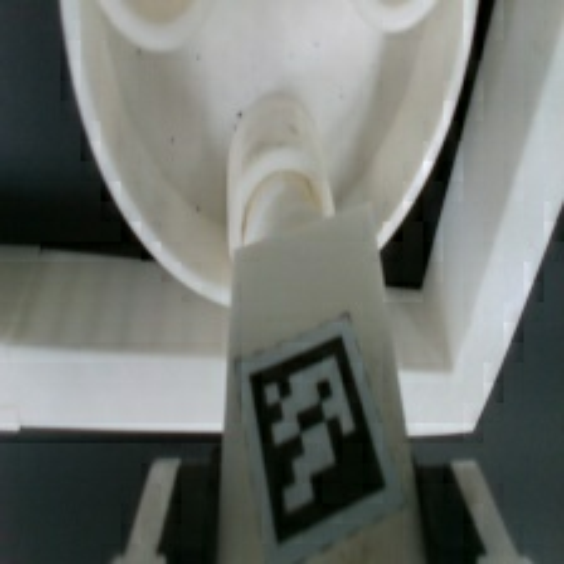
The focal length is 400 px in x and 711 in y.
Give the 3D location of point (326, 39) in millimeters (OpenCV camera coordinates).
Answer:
(13, -42, 126)

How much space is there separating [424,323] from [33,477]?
178mm

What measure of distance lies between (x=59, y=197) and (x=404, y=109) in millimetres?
118

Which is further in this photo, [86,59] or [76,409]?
[76,409]

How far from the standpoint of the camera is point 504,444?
0.726 ft

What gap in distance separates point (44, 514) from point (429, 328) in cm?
18.5

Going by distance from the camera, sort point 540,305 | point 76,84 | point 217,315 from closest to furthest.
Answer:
1. point 76,84
2. point 217,315
3. point 540,305

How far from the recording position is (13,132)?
130 millimetres

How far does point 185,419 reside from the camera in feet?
0.460

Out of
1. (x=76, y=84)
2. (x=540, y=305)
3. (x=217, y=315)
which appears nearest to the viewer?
(x=76, y=84)

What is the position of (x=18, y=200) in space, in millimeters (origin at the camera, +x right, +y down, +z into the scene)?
(-92, -15, 138)

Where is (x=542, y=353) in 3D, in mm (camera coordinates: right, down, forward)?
(129, 22, 200)

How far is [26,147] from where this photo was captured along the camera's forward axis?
0.434 ft

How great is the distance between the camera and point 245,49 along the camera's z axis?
0.123m

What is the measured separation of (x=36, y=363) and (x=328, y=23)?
0.108 m

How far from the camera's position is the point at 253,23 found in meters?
0.121

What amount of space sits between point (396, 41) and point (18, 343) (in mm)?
128

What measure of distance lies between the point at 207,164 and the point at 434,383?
0.096 meters

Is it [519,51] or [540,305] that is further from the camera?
[540,305]

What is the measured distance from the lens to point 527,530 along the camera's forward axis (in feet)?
0.836

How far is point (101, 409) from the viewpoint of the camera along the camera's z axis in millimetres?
133

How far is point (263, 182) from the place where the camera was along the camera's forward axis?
0.337 feet

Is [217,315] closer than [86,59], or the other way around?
[86,59]
